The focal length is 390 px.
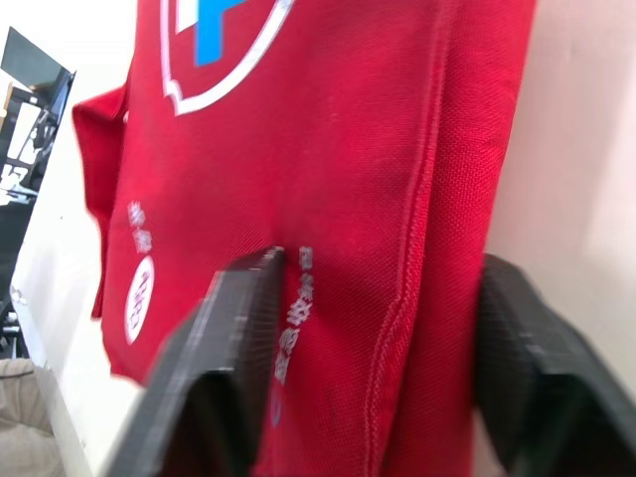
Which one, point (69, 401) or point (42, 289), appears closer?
point (69, 401)

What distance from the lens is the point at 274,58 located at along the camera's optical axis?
10.7 cm

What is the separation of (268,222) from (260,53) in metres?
0.05

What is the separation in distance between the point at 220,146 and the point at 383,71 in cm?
6.4

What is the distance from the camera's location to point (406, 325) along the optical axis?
6.9 centimetres

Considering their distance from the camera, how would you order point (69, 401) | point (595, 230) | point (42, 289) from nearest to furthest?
point (595, 230) → point (69, 401) → point (42, 289)

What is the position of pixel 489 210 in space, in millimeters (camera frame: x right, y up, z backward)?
(31, 5, -70)

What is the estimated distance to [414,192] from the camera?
0.226 feet

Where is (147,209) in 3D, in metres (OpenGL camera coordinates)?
(-0.070, 0.012, -0.157)

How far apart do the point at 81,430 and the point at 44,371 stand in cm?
12.3

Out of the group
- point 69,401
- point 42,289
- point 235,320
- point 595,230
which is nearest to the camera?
point 235,320

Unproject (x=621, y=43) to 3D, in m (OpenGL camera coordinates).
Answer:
(0.072, 0.046, -0.092)

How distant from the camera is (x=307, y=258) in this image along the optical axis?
0.09 meters

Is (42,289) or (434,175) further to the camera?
(42,289)

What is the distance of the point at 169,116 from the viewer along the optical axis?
14.9 centimetres

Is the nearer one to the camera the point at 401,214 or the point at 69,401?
the point at 401,214

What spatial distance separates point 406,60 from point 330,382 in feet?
0.21

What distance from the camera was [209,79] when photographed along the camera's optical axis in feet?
0.43

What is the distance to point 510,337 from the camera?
2.37 inches

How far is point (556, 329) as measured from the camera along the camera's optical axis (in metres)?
0.06

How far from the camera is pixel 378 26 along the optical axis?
78mm

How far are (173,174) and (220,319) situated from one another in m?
0.09
